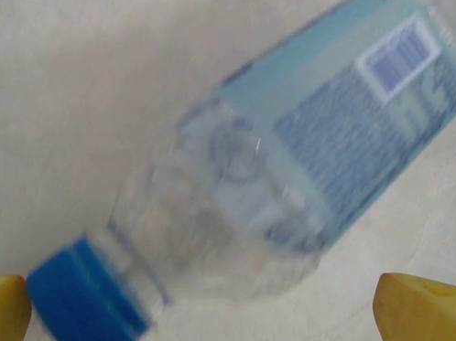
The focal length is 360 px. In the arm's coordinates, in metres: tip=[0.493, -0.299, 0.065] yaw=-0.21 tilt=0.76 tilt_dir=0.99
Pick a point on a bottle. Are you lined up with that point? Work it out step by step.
Bottle: at (273, 163)
Spot straight below the gripper: (167, 283)
Error right in the image ≈ 0.012 m
Error up in the image ≈ 0.031 m
Image right, in the arm's axes = (cos(yaw), sin(yaw)) = (cos(-0.21), sin(-0.21)) = (0.978, -0.208)
Image up, in the arm's axes = (-sin(yaw), cos(yaw)) = (0.208, 0.978)
Move = error right × image right + error up × image up = 0.012 × (0.978, -0.208) + 0.031 × (0.208, 0.978) = (0.018, 0.028) m
New position = tip + move = (0.493, -0.299) + (0.018, 0.028) = (0.511, -0.271) m
Distance to move = √(0.018² + 0.028²) = 0.033 m
Lined up (within 0.02 m)? 0.033 ≥ 0.02, so no
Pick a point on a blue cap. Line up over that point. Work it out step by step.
Blue cap: at (84, 304)
Spot straight below the gripper: (167, 283)
Error right in the image ≈ -0.028 m
Error up in the image ≈ -0.001 m
Image right, in the arm's axes = (cos(yaw), sin(yaw)) = (cos(-0.21), sin(-0.21)) = (0.978, -0.208)
Image up, in the arm's axes = (-sin(yaw), cos(yaw)) = (0.208, 0.978)
Move = error right × image right + error up × image up = -0.028 × (0.978, -0.208) + (-0.001) × (0.208, 0.978) = (-0.028, 0.005) m
New position = tip + move = (0.493, -0.299) + (-0.028, 0.005) = (0.465, -0.294) m
Distance to move = √((-0.028)² + 0.005²) = 0.028 m
Lined up before moving (within 0.02 m)? 0.028 ≥ 0.02, so no
